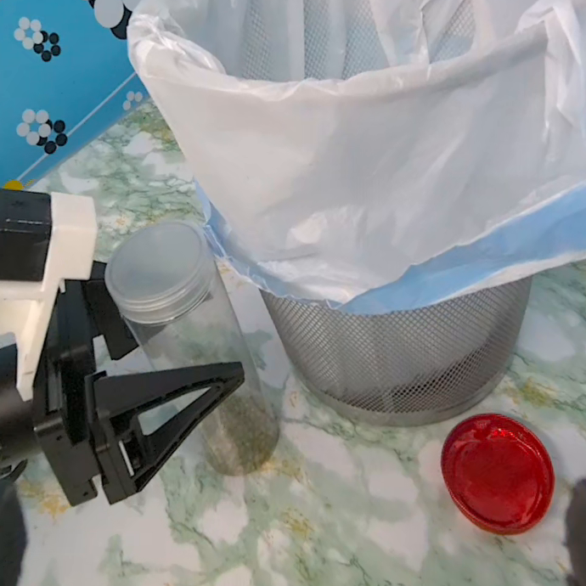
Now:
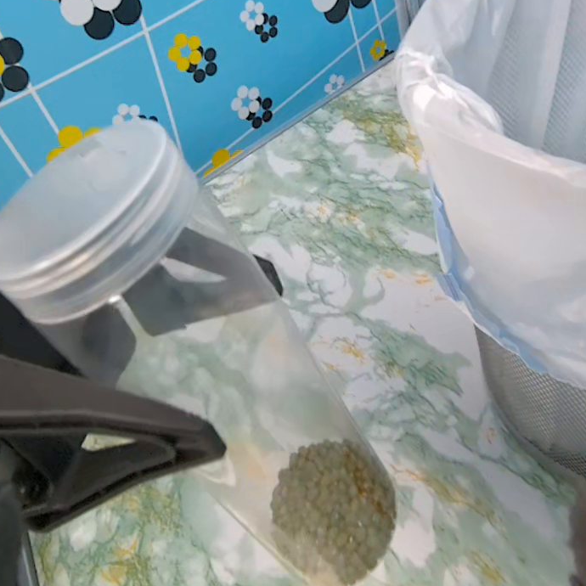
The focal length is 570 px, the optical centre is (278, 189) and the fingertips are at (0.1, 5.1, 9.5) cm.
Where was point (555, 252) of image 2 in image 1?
[272, 173]
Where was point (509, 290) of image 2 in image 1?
[253, 227]
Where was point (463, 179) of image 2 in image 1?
[191, 125]
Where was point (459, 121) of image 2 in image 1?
[174, 65]
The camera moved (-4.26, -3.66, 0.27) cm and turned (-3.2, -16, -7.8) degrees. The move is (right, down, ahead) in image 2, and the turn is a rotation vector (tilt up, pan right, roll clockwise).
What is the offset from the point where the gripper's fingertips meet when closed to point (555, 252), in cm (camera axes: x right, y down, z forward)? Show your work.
Same point in image 1: (272, 173)
Lens distortion: small
Corrected for the turn = (272, 173) rotated by (3.2, 16, 7.8) degrees = (439, 150)
Disparity in x = 439 − 555 = -116 px
Pixels from centre = 439 − 278 = 161 px
Depth = (focal length × move right − pixels from centre × move ahead) ÷ disparity = (570 × (-4.26) − 161 × 0.27) ÷ (-116) = (-2428.2 − 43.47) ÷ (-116) = -2471.67 ÷ (-116) = 21.3 cm
Right of the camera ≈ 10.3 cm
Down from the camera ≈ 2.2 cm
Offset = (right, down, depth) − fingertips = (10.3, 2.2, 21.3) − (0.1, 5.1, 9.5) = (10.2, -2.9, 11.8) cm
Is that point where the fingertips would close? no
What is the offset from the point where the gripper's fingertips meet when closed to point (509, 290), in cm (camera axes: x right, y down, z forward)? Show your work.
Same point in image 1: (253, 227)
Lens distortion: small
Corrected for the turn = (253, 227) rotated by (3.2, 16, 7.8) degrees = (411, 203)
Disparity in x = 411 − 509 = -98 px
Pixels from centre = 411 − 278 = 133 px
Depth = (focal length × move right − pixels from centre × move ahead) ÷ disparity = (570 × (-4.26) − 133 × 0.27) ÷ (-98) = (-2428.2 − 35.91) ÷ (-98) = -2464.11 ÷ (-98) = 25.1 cm
Right of the camera ≈ 10.2 cm
Down from the camera ≈ 4.2 cm
Offset = (right, down, depth) − fingertips = (10.2, 4.2, 25.1) − (0.1, 5.1, 9.5) = (10.1, -0.9, 15.6) cm
Is that point where the fingertips would close? no
